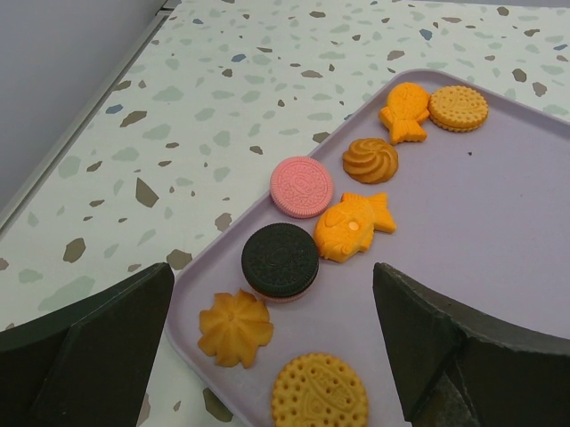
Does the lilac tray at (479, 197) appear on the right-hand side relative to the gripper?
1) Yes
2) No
1
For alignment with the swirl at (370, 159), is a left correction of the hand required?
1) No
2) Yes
1
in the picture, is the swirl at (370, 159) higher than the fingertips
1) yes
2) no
1
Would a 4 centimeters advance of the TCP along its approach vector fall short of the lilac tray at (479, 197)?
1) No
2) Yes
2
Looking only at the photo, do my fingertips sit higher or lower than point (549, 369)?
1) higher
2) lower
1
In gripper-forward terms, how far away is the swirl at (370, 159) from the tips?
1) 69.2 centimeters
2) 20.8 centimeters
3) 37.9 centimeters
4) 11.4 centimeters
4
